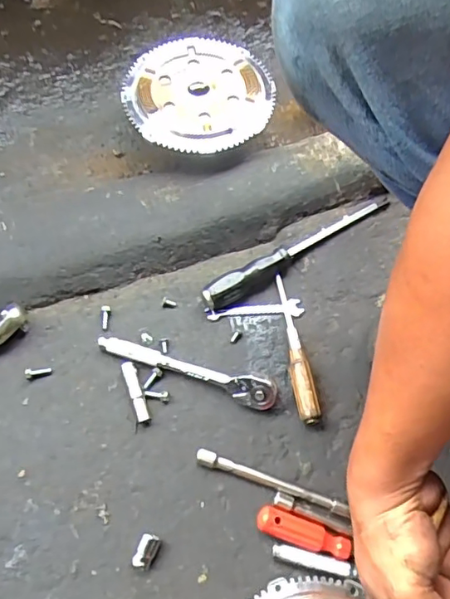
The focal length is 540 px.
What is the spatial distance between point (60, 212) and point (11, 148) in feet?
0.489

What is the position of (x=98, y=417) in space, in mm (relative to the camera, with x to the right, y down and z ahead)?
(-133, 124, 572)

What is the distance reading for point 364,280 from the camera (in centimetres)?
64.2

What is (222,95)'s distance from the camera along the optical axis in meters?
0.671

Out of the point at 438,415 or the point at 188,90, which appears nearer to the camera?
the point at 438,415

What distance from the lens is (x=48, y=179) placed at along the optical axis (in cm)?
69.3

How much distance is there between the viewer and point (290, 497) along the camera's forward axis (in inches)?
21.19

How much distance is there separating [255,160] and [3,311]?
1.121 ft

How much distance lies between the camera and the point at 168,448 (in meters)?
0.565

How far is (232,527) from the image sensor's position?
53.7 cm

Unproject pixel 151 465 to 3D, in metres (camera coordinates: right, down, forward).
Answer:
(-0.075, 0.170, 0.555)

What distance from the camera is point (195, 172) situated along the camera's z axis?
64.8 cm

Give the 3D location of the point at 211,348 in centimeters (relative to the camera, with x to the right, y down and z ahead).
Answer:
(-1.5, 5.4, 60.7)

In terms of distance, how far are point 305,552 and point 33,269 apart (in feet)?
1.352

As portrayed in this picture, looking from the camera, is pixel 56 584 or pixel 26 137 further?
pixel 26 137

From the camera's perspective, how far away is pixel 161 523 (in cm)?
53.6

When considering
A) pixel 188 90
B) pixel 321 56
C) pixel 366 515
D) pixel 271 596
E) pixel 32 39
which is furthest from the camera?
pixel 32 39

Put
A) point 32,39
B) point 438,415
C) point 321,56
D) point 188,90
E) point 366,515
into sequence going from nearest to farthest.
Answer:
point 321,56 < point 438,415 < point 366,515 < point 188,90 < point 32,39

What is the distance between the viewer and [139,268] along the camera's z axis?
0.631 metres

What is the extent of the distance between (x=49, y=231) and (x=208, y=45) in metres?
0.330

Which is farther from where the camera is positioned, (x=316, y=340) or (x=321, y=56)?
(x=316, y=340)

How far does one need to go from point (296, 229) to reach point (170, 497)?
1.117 ft

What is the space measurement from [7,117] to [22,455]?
44.9 centimetres
